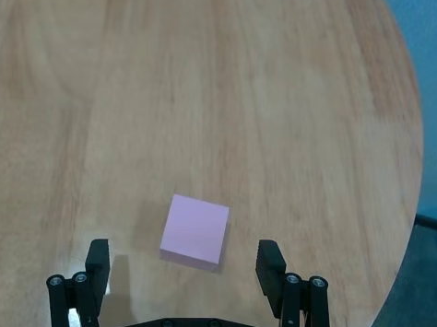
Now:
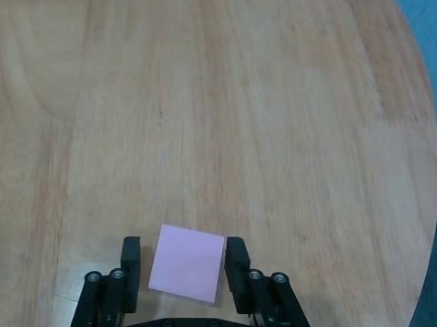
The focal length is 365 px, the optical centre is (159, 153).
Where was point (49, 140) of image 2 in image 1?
[68, 118]
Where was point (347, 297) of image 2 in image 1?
[334, 269]
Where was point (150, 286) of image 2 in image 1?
[162, 247]
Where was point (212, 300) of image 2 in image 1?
[215, 262]
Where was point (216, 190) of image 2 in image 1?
[220, 170]
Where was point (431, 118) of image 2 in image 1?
[417, 117]
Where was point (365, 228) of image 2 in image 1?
[353, 211]
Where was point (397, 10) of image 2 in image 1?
[392, 19]
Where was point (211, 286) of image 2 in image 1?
[216, 249]
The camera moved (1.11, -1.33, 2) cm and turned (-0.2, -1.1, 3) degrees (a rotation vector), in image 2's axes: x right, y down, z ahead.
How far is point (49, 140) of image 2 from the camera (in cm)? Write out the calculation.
Same point in image 1: (68, 118)
Lens distortion: small
With the camera's turn undone = (68, 118) rotated by (0.2, 1.1, -3) degrees = (74, 121)
Parallax in x = 74 - 49 = 25 px
Pixels from centre = 74 - 159 = -85 px
Depth = (focal length × move right - pixels from centre × move ahead) / parallax = (365 × 1.11 - (-85) × 2) / 25 = (405.15 - (-170)) / 25 = 575.15 / 25 = 23.0 cm
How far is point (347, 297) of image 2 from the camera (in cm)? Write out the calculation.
Same point in image 1: (334, 269)
Lens distortion: small
With the camera's turn undone = (334, 269) rotated by (0.2, 1.1, -3) degrees = (348, 259)
Parallax in y = 259 - 297 = -38 px
Pixels from centre = 259 - 153 = 106 px
Depth = (focal length × move down - pixels from centre × move ahead) / parallax = (365 × (-1.33) - 106 × 2) / (-38) = (-485.45 - 212) / (-38) = -697.45 / (-38) = 18.4 cm
